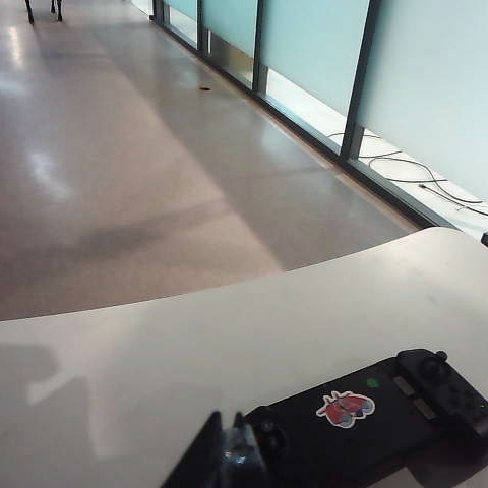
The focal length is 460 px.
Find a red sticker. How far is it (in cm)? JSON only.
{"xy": [348, 407], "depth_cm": 38.4}
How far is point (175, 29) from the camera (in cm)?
438.5
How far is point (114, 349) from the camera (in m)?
0.446
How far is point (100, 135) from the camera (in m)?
2.485
